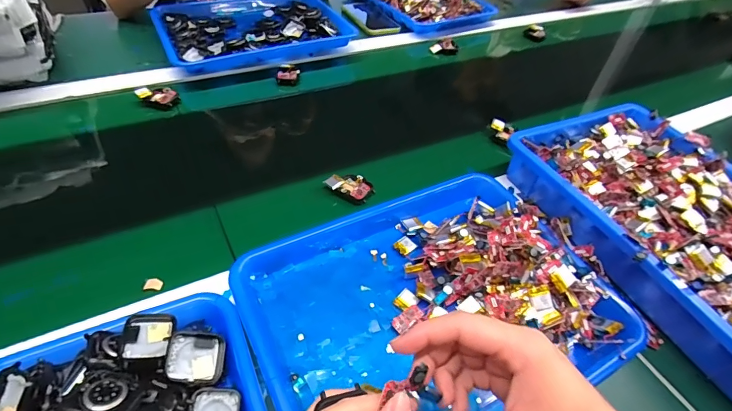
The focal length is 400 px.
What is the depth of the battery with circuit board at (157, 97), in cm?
59.9
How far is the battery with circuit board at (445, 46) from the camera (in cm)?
82.0
